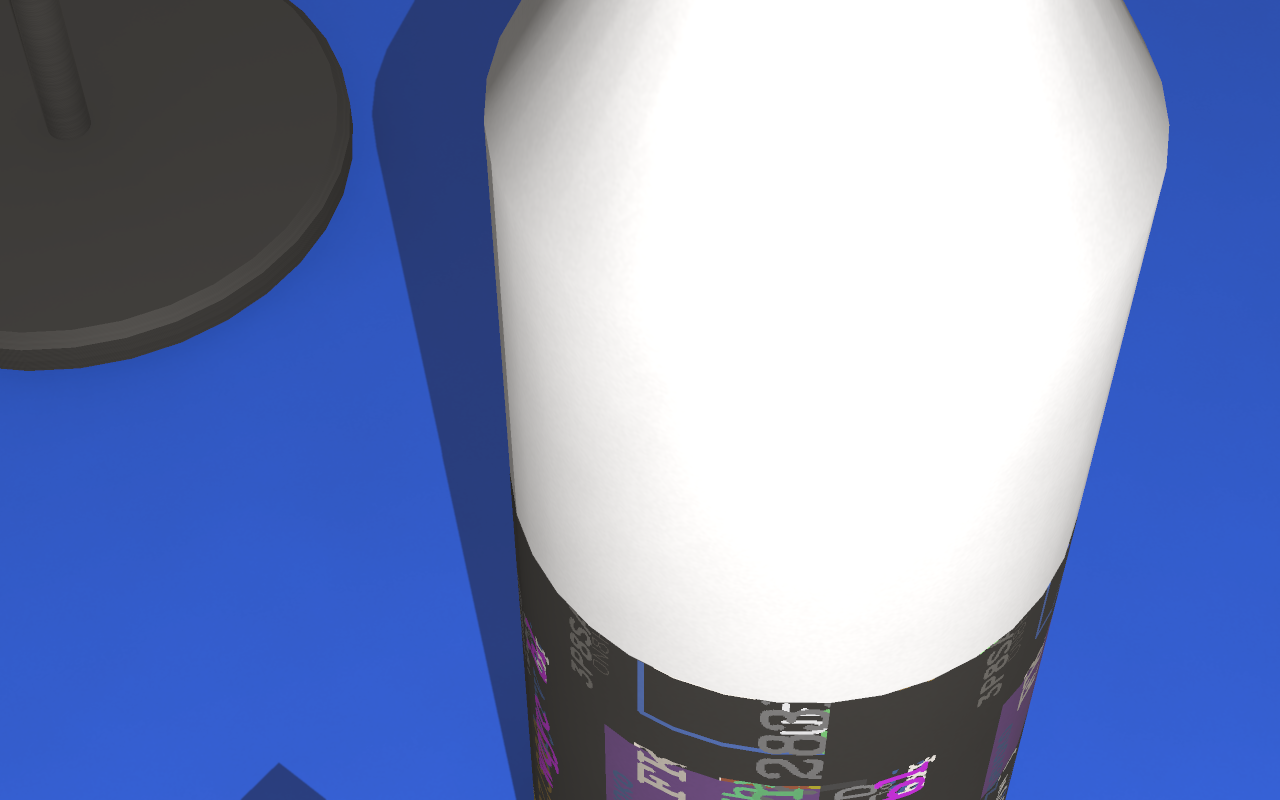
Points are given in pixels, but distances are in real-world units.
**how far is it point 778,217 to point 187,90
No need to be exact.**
371 mm

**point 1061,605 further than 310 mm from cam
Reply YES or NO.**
YES

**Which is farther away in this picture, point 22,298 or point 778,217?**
point 22,298

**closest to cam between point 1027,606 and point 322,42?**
point 1027,606

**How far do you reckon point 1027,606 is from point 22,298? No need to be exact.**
308 mm

